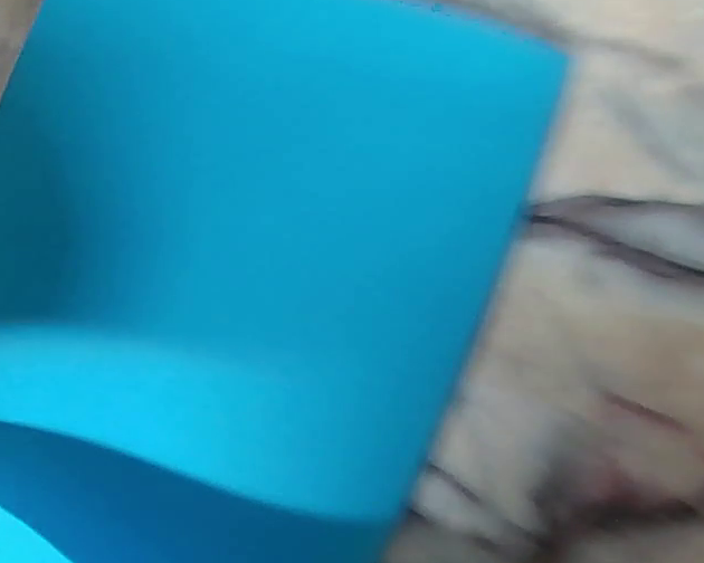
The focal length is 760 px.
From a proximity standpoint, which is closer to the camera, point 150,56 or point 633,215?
point 633,215

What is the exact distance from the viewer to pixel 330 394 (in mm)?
123

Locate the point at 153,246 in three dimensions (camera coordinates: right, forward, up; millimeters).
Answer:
(-35, 131, 7)

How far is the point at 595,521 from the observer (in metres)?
0.106

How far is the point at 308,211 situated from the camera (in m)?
0.127

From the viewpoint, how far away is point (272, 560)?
122mm

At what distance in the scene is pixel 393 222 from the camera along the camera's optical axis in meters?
0.123

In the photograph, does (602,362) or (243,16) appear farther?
(243,16)

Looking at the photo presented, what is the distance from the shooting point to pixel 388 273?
0.403 ft

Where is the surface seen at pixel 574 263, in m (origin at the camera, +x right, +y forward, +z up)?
(0.035, 0.113, 0.003)

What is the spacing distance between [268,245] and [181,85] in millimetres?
36

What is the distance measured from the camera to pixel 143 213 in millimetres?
132

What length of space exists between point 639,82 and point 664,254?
2.8cm

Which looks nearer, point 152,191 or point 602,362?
point 602,362

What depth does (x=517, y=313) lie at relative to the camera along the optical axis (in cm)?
11.6

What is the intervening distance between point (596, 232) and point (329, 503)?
0.062 m

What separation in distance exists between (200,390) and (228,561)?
1.20 inches

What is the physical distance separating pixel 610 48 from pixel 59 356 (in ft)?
0.363

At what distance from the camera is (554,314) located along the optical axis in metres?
0.114

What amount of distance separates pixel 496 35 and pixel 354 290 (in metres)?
0.050

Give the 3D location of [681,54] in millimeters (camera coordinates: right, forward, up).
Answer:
(54, 108, 37)
